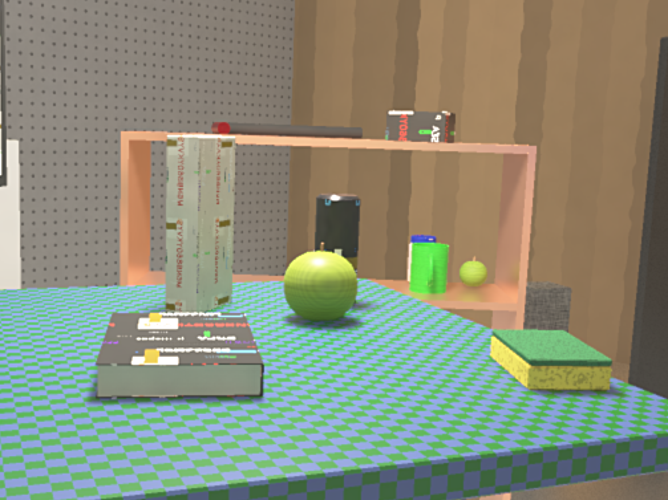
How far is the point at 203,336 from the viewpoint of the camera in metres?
0.76

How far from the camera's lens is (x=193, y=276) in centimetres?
96.2

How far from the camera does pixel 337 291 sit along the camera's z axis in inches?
36.59

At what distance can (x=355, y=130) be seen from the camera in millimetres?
1908

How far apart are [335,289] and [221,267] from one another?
16.0 centimetres

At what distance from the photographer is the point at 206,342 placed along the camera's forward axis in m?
0.74

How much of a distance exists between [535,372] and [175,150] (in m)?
0.46

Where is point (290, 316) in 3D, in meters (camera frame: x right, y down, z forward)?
(-0.050, 0.075, 0.983)

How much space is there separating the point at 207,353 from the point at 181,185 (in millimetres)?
304

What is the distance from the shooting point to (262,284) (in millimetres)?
1179

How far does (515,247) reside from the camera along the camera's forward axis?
1.80m

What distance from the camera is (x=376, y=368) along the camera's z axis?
0.78 metres

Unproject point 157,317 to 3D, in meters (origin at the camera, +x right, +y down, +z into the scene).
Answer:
(-0.169, 0.065, 0.825)

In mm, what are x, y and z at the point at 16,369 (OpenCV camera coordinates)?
(-269, 101, 726)

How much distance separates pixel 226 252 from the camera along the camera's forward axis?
102.3 cm
